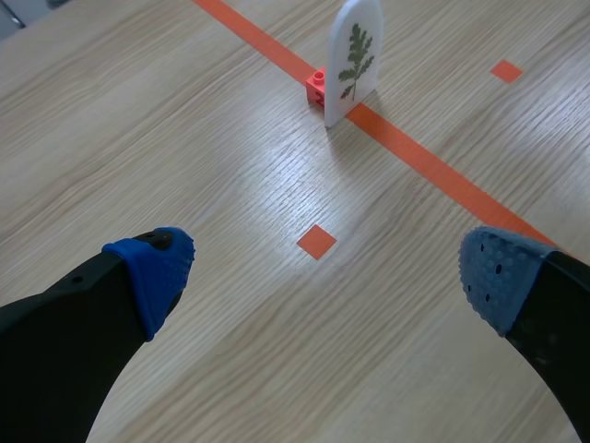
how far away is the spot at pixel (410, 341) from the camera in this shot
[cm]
Depth: 22.2cm.
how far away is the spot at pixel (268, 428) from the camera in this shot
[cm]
Depth: 21.1cm.
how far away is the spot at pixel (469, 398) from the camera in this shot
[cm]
Depth: 20.7cm.
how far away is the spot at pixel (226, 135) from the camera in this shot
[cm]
Depth: 29.4cm.
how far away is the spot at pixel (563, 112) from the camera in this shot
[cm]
Depth: 27.2cm.
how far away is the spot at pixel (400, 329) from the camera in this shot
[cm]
Depth: 22.5cm.
